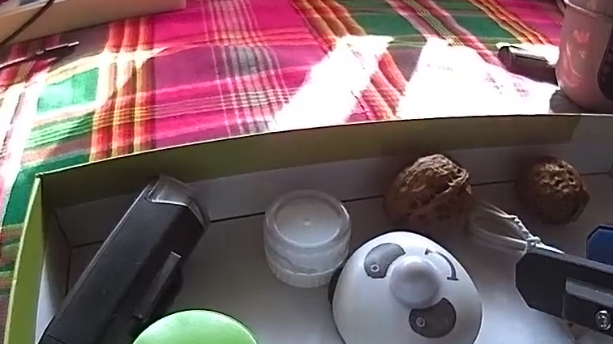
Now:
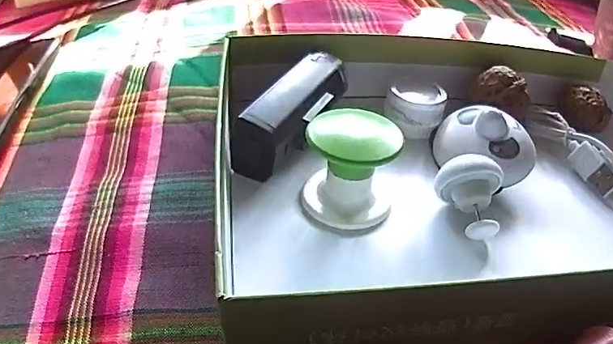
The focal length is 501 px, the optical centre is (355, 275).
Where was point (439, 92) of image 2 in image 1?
[340, 216]
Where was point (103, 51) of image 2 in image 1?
out of view
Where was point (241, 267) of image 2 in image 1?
out of view
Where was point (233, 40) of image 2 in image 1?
[46, 177]
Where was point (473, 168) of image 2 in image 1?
out of view
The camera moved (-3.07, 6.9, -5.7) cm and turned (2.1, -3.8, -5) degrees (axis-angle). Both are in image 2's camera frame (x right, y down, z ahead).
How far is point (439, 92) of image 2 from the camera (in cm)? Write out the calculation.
Match in image 1: (340, 216)
Lens distortion: too large to triangulate
Estimated depth ~ 21.0 cm
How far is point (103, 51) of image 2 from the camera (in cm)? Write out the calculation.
Match in image 1: out of view, so can't triangulate
Estimated depth ~ 25.2 cm
